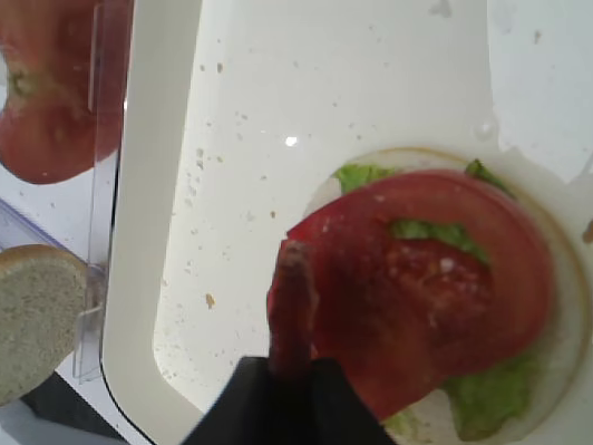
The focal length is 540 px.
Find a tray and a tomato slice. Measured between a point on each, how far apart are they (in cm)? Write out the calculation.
Tray: at (305, 86), depth ≈ 18.5 cm
Tomato slice: at (405, 326), depth ≈ 15.2 cm
Offset across the image ≈ 8.1 cm
Depth offset = 18.5 − 15.2 = 3.3 cm
Total distance = √(offset across the image² + depth offset²) = √(8.1² + 3.3²) = 8.7 cm
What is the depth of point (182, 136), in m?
0.226
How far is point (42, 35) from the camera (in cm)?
19.7
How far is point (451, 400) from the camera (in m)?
0.155
